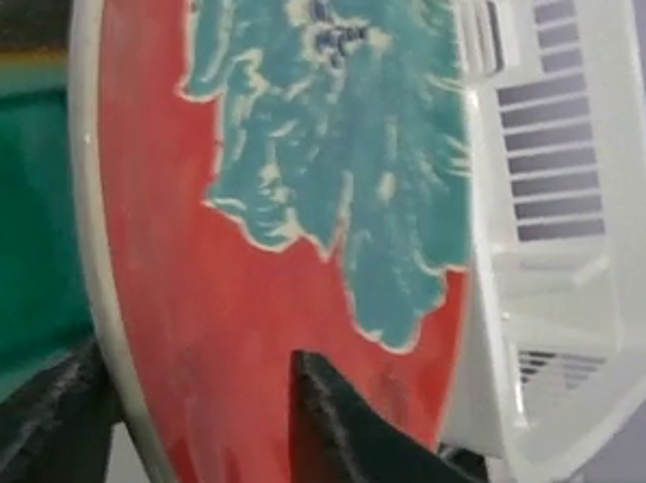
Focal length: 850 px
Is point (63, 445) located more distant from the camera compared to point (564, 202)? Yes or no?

No

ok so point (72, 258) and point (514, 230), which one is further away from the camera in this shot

It's point (514, 230).

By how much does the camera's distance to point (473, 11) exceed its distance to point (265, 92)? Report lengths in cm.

Point (473, 11) is farther by 52.0 centimetres.

